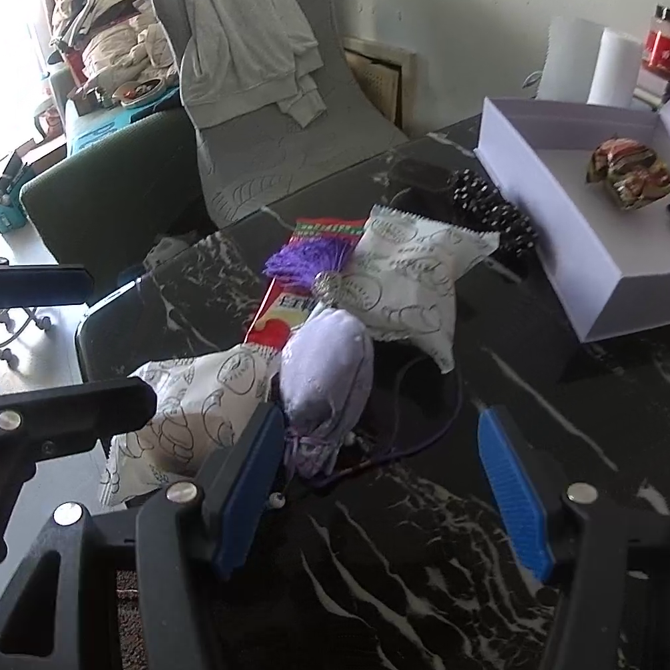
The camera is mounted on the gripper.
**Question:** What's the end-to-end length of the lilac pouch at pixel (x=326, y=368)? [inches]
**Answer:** Around 3.1 inches long.

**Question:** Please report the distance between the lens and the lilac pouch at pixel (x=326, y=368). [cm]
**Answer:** Roughly 17.0 centimetres from the viewpoint.

